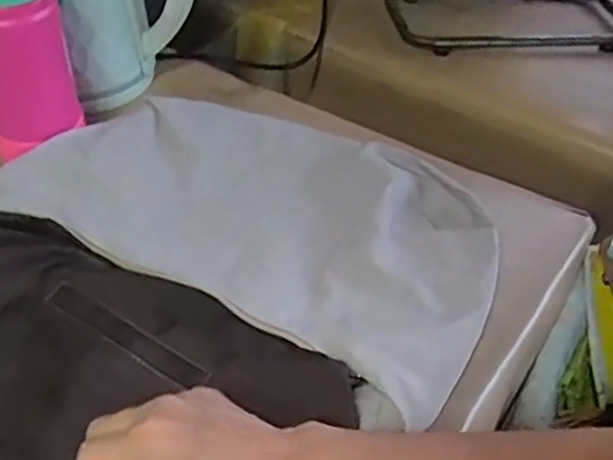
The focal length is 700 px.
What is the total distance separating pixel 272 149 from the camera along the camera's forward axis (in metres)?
0.627

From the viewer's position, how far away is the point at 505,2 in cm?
85.2

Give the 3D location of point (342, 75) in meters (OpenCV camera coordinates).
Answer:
(0.043, -0.190, 0.868)

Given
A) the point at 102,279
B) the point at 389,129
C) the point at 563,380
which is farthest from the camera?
the point at 389,129

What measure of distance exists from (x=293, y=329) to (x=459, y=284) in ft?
0.414

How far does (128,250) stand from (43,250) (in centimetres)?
6.3

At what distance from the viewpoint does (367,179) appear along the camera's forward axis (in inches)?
23.04

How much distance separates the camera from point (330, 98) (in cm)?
89.7

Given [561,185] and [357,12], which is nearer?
[561,185]

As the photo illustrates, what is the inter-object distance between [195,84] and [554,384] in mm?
443

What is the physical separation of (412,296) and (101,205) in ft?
0.821

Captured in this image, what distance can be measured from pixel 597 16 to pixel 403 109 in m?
0.298

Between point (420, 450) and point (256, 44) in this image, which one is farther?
point (256, 44)

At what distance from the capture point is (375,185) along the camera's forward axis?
22.78 inches

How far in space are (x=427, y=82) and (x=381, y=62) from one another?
0.195 ft

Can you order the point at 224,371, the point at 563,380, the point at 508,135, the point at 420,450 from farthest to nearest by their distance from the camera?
the point at 508,135, the point at 563,380, the point at 224,371, the point at 420,450

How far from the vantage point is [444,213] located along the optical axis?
0.579 meters

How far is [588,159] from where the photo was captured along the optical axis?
0.759 m

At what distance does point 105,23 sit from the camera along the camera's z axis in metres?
0.657

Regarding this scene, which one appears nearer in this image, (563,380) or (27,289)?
(27,289)

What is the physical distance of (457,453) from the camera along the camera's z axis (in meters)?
0.374

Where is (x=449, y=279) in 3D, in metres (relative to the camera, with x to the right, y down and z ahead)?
(0.103, 0.035, 0.515)

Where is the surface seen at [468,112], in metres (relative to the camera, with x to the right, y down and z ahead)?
(0.185, -0.135, 0.822)
